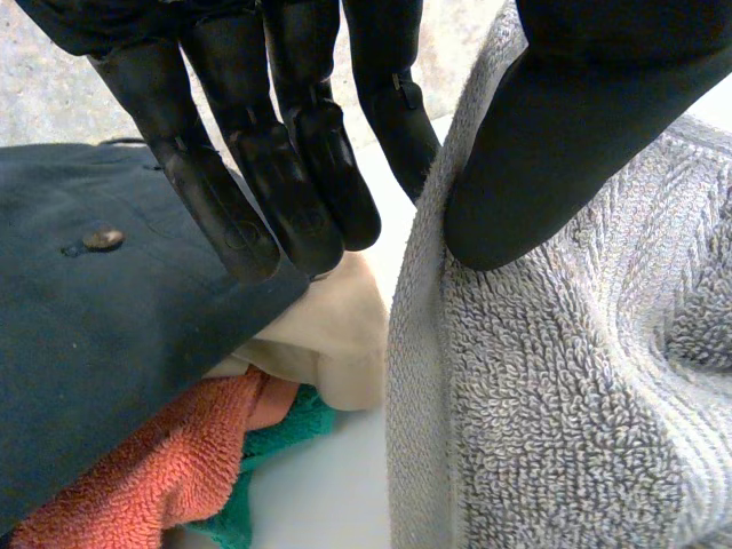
Tell me the distance from the viewpoint to the orange cloth near <137, 480>. Give it in millimetres.
148

Please tell me whether the spot at pixel <30, 294> or the spot at pixel <200, 240> is farther from the camera.
spot at pixel <200, 240>

Distance of the cream cloth near <332, 331> from camera < 90 mm? Write 1 for yes and 0 for no.
0

Next, the distance between the cream cloth near <332, 331> and the orange cloth near <137, 480>. Give it in millimetres.
90

